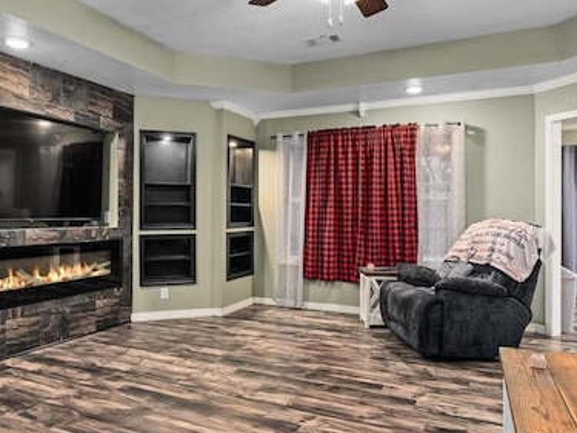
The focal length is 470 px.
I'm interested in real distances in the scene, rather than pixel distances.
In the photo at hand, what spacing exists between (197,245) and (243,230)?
739 mm

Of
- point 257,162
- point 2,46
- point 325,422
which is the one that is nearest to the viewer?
point 325,422

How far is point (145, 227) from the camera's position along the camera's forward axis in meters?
5.08

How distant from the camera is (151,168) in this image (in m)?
5.16

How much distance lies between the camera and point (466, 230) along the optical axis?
185 inches

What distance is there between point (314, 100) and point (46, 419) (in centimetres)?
405

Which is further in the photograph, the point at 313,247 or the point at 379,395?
the point at 313,247

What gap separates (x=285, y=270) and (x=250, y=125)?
6.19ft

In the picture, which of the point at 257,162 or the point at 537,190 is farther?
the point at 257,162

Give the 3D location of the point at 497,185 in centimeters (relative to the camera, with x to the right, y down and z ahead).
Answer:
(218, -32, 498)

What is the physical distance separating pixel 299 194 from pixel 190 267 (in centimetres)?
158

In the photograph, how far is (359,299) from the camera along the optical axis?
18.1 ft

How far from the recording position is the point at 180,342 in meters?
4.21

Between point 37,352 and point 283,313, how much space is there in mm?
2647

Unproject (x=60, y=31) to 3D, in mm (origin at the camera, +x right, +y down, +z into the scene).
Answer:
(-1632, -1321, 3280)

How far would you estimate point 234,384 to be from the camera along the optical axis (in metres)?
3.20

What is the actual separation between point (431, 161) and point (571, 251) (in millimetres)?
3135

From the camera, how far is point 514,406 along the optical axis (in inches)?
67.7

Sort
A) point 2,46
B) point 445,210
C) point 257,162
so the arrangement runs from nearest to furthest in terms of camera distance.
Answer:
point 2,46
point 445,210
point 257,162

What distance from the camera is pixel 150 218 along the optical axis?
522cm

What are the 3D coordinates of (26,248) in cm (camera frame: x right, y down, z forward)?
(-227, 28, 397)

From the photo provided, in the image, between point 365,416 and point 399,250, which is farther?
point 399,250

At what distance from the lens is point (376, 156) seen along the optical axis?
5.36 metres
